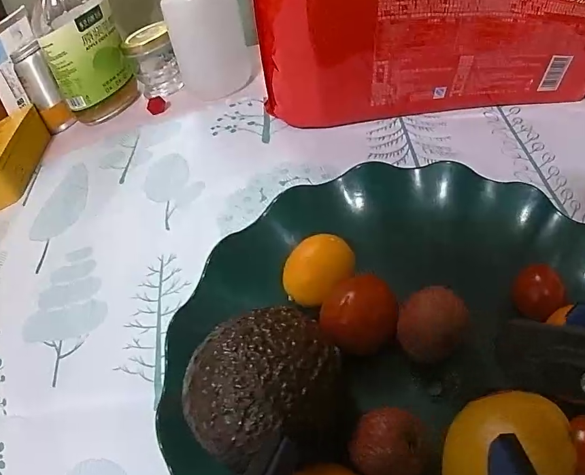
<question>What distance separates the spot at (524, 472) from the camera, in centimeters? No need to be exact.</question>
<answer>8 centimeters</answer>
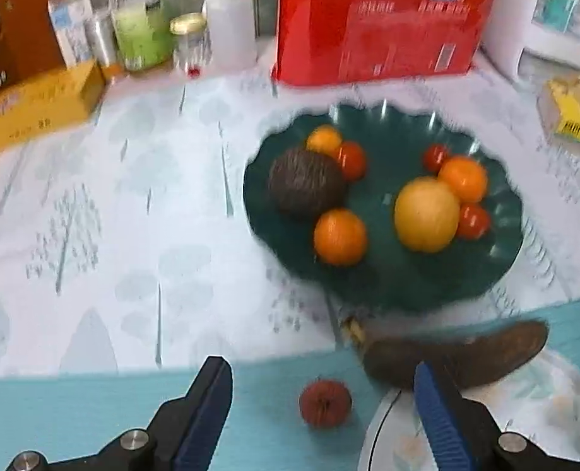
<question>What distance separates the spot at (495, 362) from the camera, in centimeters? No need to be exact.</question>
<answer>21 centimeters</answer>
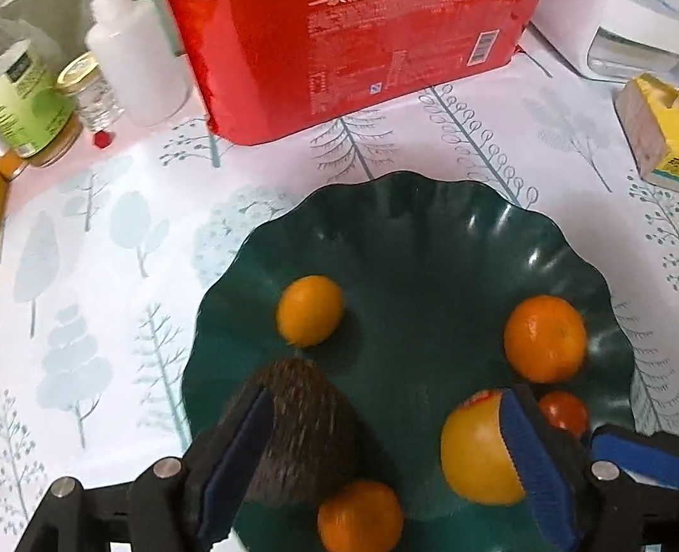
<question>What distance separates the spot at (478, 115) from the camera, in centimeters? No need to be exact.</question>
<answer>28 centimeters</answer>
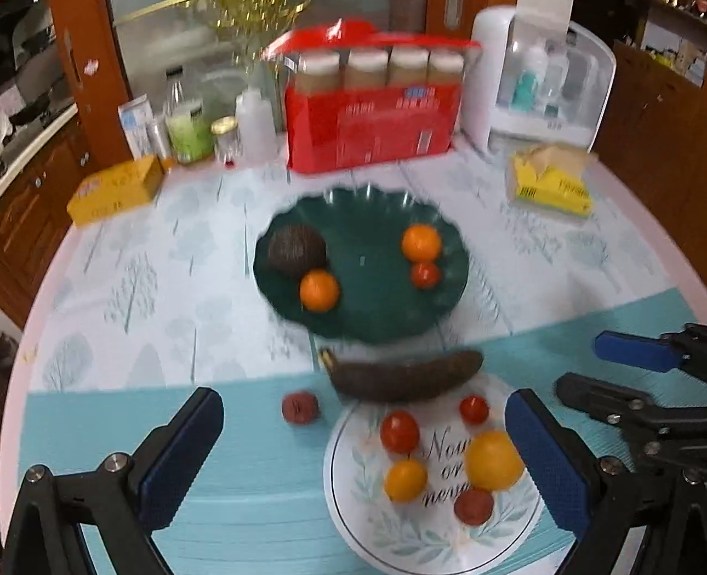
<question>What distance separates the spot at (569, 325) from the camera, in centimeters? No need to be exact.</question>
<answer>33 centimeters</answer>
